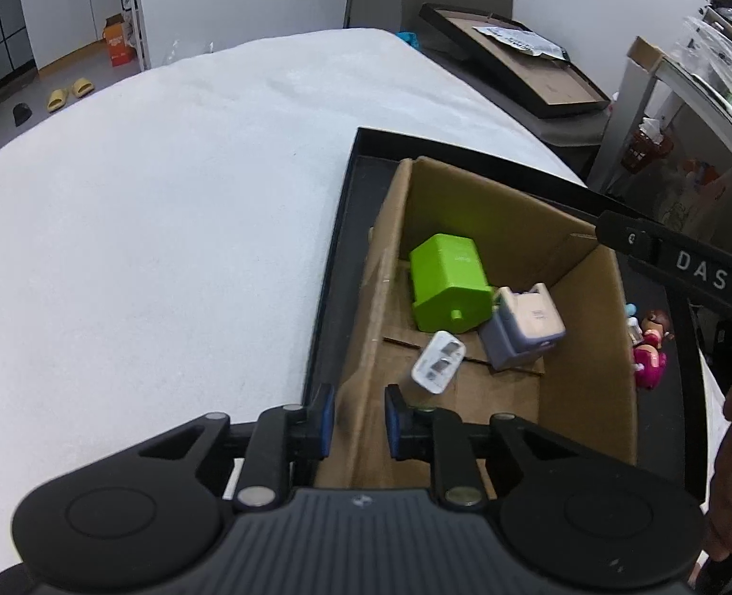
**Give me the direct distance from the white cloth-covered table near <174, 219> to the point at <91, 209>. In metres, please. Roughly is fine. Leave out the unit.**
0.11

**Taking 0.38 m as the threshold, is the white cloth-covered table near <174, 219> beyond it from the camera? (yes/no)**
No.

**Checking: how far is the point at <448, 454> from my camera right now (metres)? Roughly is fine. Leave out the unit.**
0.08

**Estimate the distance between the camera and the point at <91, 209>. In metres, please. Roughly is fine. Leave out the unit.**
0.27

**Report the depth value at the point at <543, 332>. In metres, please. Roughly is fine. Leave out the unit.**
0.21

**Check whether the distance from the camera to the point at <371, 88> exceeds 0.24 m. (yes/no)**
Yes.

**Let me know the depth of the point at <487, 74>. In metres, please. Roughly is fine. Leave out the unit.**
0.57

